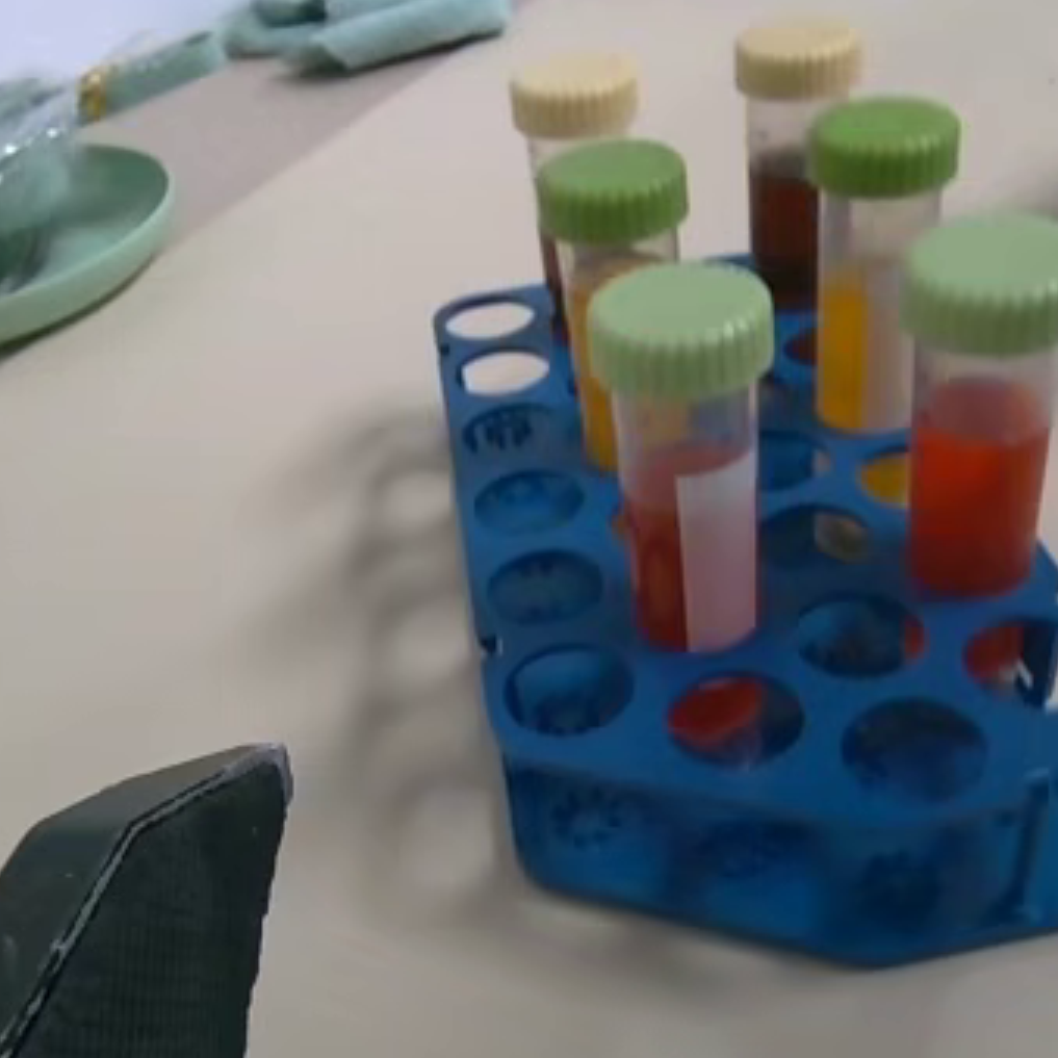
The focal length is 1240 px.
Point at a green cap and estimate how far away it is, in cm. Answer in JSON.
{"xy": [672, 332], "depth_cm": 21.0}
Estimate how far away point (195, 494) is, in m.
0.393
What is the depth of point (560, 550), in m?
0.283
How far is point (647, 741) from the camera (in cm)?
24.0
